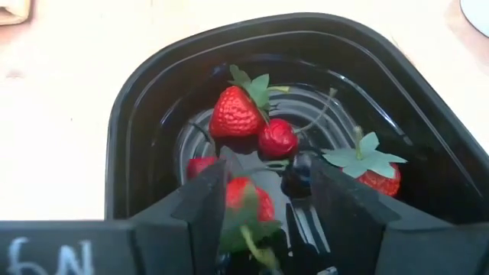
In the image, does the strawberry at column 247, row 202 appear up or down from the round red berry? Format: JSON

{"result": "down"}

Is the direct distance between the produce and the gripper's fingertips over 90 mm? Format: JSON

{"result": false}

